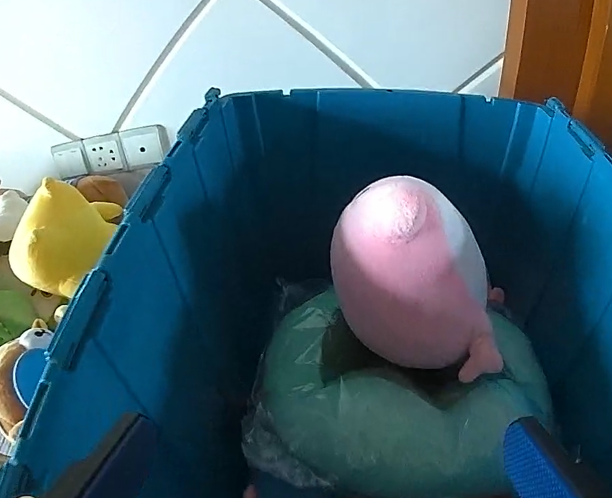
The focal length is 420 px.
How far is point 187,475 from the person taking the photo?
0.273 meters

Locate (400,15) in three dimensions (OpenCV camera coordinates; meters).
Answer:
(0.147, -0.386, 0.599)

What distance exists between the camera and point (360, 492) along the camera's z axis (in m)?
0.257

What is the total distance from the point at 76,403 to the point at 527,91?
2.226ft

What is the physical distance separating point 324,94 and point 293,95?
0.034 m

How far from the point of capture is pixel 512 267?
0.495m

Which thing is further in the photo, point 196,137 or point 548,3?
point 548,3

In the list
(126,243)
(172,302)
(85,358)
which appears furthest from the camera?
(172,302)

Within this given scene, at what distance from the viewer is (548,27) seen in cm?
48.7

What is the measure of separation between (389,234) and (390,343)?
8.5cm

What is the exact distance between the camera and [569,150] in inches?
14.33

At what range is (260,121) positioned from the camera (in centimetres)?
47.3

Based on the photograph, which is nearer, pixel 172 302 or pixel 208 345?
pixel 172 302

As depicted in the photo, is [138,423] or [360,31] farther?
[360,31]

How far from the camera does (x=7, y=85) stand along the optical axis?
0.630 m

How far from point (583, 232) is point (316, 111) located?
31.1 cm

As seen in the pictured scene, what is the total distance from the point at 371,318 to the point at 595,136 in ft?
1.830

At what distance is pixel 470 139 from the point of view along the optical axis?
0.461 m

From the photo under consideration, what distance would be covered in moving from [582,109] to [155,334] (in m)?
0.673

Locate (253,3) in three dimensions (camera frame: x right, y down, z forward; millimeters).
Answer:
(-87, -396, 590)

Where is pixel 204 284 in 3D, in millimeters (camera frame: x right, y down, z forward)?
(-88, 30, 354)

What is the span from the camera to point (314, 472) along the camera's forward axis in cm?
26.8

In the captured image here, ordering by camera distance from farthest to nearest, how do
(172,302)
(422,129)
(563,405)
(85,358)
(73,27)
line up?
1. (73,27)
2. (422,129)
3. (563,405)
4. (172,302)
5. (85,358)
